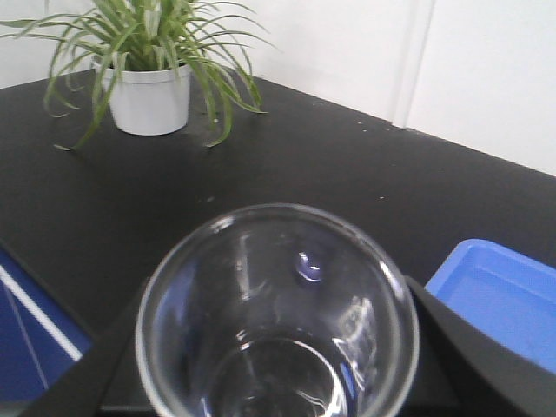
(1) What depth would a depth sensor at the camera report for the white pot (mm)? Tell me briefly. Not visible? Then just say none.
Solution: Roughly 793 mm from the viewpoint.
